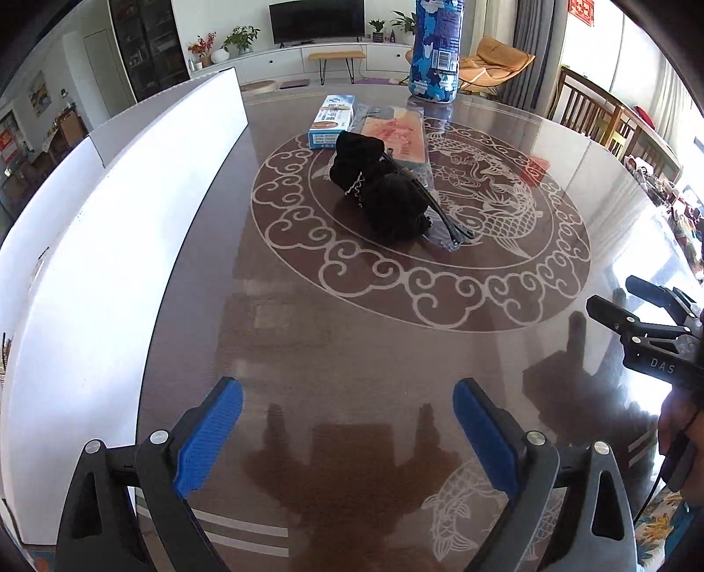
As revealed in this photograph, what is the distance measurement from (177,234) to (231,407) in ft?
0.56

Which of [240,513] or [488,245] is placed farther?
[488,245]

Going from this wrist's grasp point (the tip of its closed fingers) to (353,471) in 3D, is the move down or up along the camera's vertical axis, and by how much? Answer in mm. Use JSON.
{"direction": "down", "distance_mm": 54}

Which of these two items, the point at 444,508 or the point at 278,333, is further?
the point at 278,333

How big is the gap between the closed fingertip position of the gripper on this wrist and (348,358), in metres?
0.02

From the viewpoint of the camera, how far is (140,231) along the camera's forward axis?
14.7cm

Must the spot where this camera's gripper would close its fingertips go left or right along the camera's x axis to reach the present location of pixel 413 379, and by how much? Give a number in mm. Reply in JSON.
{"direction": "right", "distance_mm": 39}

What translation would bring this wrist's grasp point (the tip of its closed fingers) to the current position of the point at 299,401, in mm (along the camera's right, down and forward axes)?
(-25, 20, 11)

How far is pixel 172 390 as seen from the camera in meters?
0.14

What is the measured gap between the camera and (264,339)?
16.0cm

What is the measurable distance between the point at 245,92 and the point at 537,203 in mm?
2512

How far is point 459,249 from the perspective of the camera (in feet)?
0.62

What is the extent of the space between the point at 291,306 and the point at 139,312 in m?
0.11

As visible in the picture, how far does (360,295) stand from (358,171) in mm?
95

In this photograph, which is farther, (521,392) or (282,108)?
(282,108)

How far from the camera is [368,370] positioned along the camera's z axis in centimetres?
14.9

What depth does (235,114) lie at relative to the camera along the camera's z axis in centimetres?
27.8

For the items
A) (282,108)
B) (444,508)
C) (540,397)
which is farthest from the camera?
(282,108)

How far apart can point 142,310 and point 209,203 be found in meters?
0.13

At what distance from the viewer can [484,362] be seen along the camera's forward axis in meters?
0.15

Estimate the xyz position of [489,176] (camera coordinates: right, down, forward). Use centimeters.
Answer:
(15.6, -13.7, 24.2)

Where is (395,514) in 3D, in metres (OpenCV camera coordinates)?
(0.026, 0.111, 0.108)

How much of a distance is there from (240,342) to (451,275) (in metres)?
0.15

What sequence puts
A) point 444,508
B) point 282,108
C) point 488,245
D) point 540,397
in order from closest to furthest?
point 444,508 < point 540,397 < point 488,245 < point 282,108

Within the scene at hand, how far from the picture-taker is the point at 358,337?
15.9 cm

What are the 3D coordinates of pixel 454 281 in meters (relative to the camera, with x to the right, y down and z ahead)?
(0.075, -0.015, 0.176)

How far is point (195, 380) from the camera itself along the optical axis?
147 millimetres
